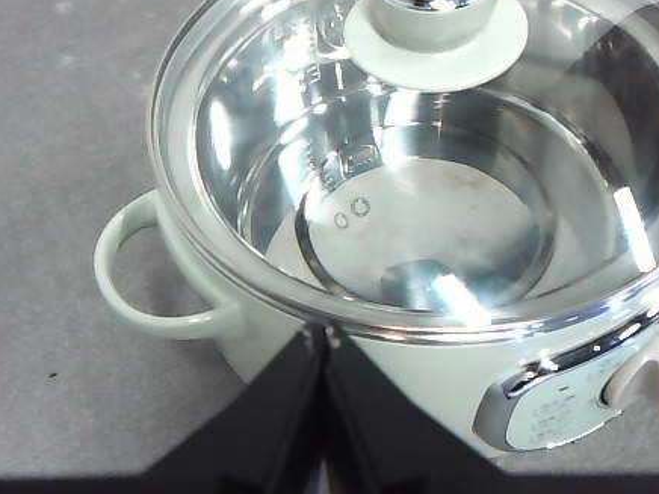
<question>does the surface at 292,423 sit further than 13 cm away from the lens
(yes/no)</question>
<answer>no</answer>
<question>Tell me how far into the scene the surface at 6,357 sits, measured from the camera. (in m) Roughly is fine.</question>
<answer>The depth is 0.39 m.</answer>
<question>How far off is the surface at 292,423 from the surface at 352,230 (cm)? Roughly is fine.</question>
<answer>Looks like 28 cm.</answer>
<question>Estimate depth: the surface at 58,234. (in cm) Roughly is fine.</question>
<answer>About 43 cm.</answer>
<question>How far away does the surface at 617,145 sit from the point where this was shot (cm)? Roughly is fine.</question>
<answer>It's roughly 31 cm from the lens.</answer>
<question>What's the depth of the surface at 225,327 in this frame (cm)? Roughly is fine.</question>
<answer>It's about 26 cm away.</answer>
